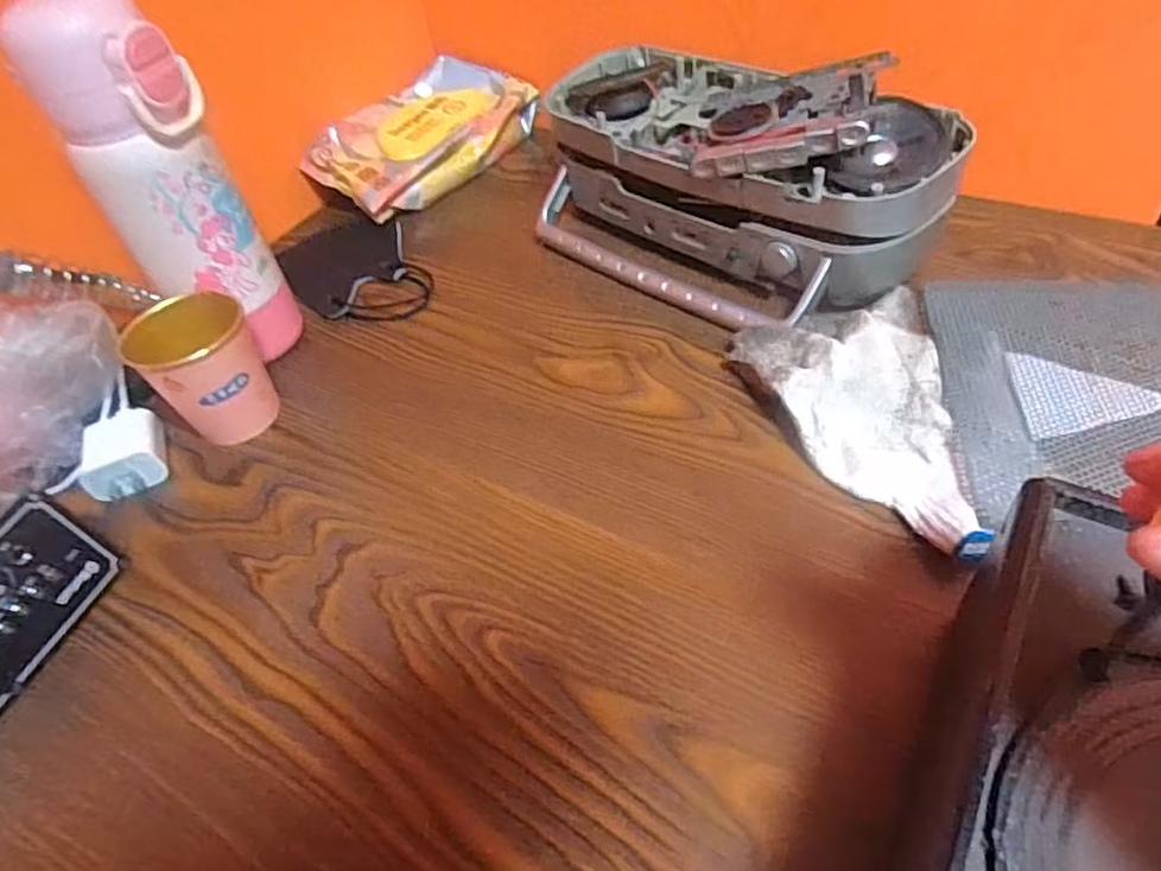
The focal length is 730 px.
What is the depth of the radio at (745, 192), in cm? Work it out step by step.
Opposite edges: (552, 181), (958, 194)
Real span ≈ 27.3 cm
Apparent span = √((958 − 552)² + (194 − 181)²) = 406 px
Distance from the camera = focal length × real span / apparent span = 730 × 27.3 / 406 = 49.1 cm
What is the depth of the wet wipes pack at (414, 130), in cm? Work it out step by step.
Opposite edges: (337, 191), (517, 77)
Real span ≈ 18.5 cm
Apparent span = √((517 − 337)² + (191 − 77)²) = 213 px
Distance from the camera = focal length × real span / apparent span = 730 × 18.5 / 213 = 63.4 cm
